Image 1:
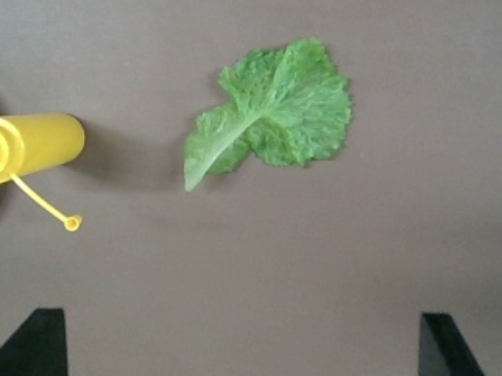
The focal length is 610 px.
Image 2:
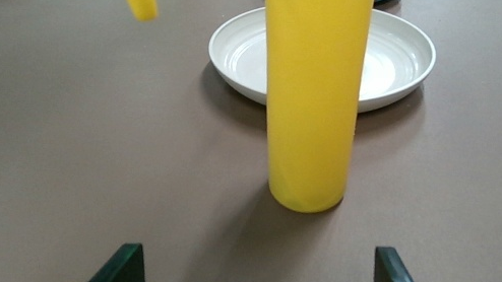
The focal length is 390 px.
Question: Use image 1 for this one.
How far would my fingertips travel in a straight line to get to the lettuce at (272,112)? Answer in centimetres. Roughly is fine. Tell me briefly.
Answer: Close to 38cm.

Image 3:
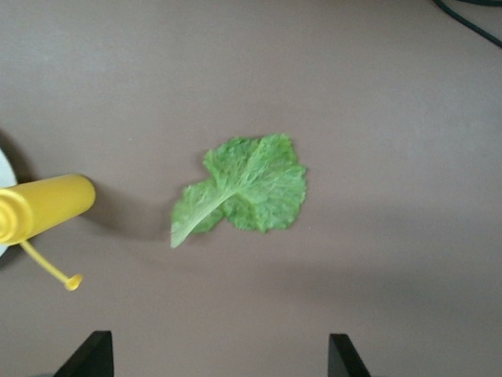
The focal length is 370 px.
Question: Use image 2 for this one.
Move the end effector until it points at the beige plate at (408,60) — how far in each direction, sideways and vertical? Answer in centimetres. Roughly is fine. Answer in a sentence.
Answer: It needs 12cm to the right and 8cm up.

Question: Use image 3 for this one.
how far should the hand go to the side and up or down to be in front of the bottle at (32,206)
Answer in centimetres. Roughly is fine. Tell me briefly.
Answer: 17cm to the left and 4cm up, roughly.

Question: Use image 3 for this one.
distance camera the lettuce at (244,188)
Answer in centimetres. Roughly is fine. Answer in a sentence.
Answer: I'd estimate 42cm.

